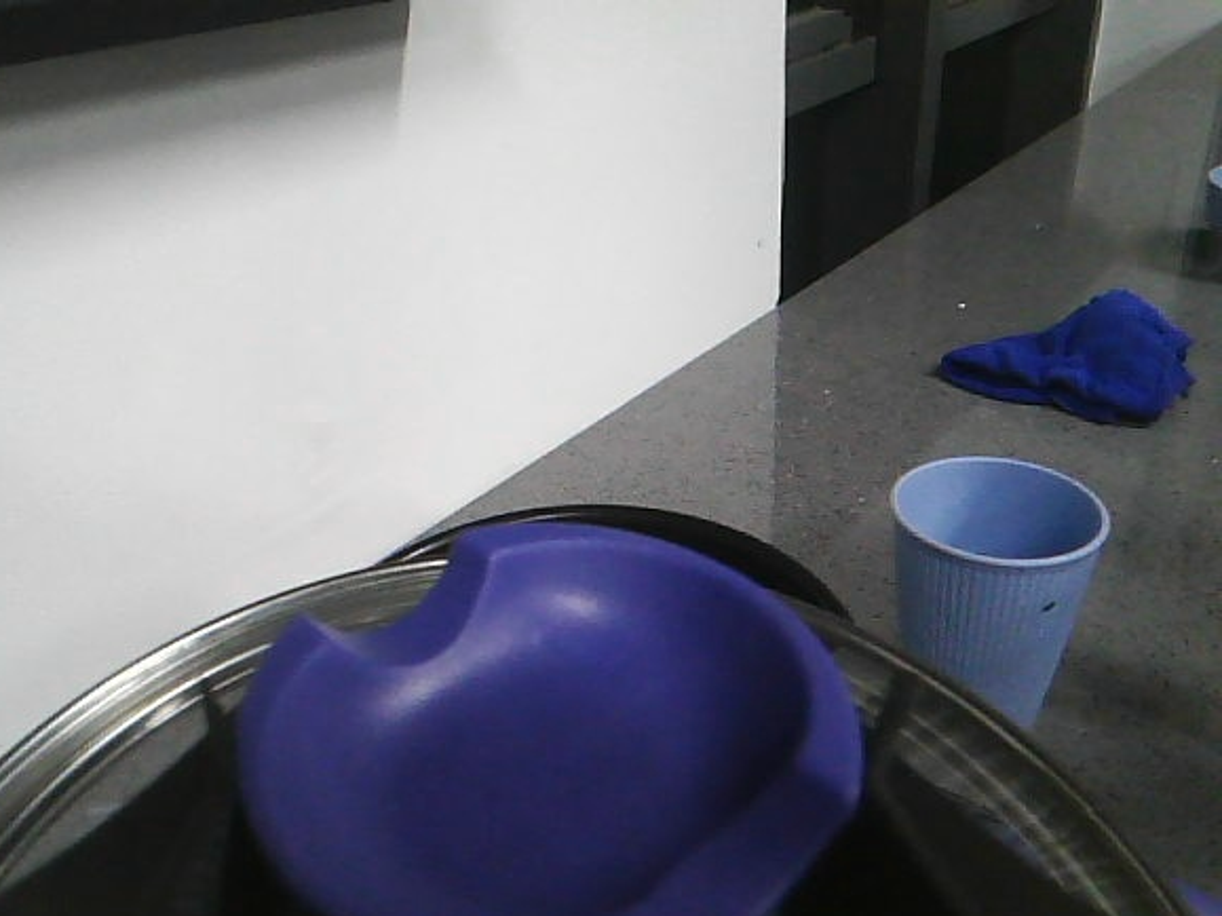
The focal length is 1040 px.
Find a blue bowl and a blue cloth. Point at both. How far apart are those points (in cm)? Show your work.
Blue bowl: pixel (558, 781), depth ≈ 9.4 cm
Blue cloth: pixel (1106, 364), depth ≈ 71.0 cm
Offset in the image plane ≈ 38.9 cm
Depth offset = 71.0 − 9.4 = 61.6 cm
Total distance = √(offset in the image plane² + depth offset²) = √(38.9² + 61.6²) = 72.9 cm
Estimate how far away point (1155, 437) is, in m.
0.674
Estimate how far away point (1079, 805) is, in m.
0.151
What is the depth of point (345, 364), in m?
0.555
